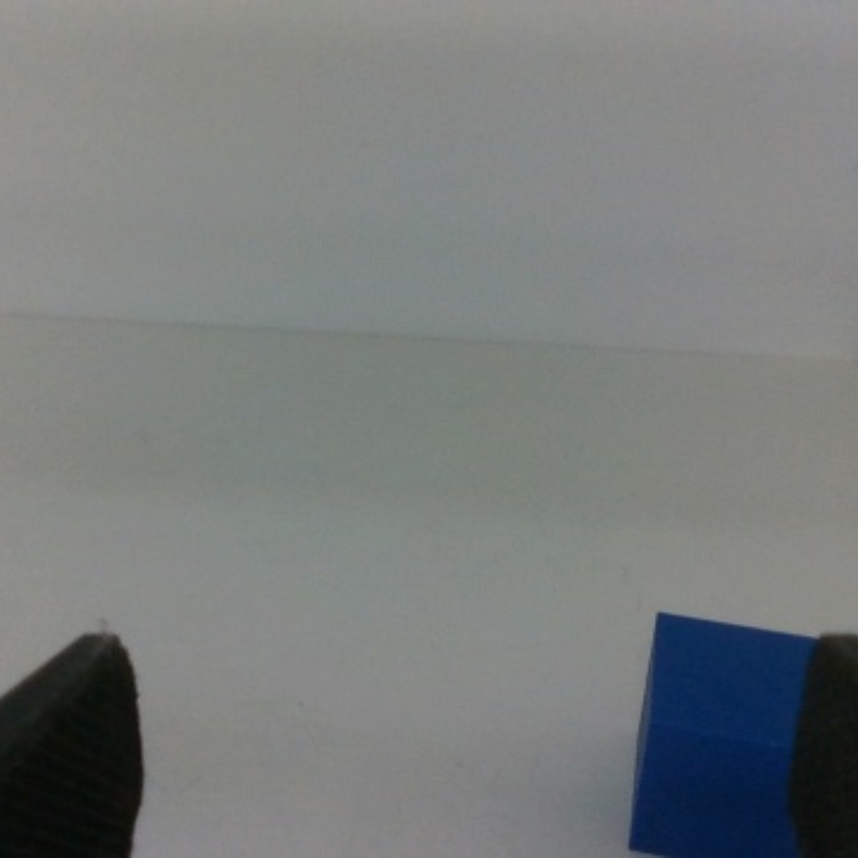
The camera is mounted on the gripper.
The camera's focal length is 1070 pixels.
What side-to-side motion aligns the claw with the blue cube?
[1] left by 8.2 centimetres [2] right by 8.2 centimetres
2

What is the depth gap between the gripper fingertips and the blue cube, along the approach direction only?
[1] 16.0 centimetres [2] 7.3 centimetres [3] 35.0 centimetres [4] 76.8 centimetres
1

